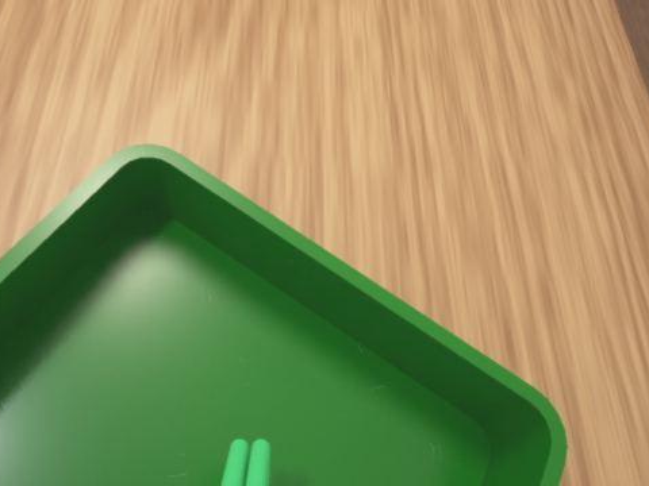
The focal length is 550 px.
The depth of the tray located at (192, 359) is 18 centimetres.
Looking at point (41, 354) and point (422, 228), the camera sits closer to point (41, 354).
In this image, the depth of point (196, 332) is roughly 18 centimetres.
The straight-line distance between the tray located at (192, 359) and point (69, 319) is 4 centimetres.
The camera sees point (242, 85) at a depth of 24 centimetres.
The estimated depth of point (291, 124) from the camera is 24 centimetres.
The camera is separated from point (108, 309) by 18 centimetres.
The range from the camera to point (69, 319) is 17 centimetres.
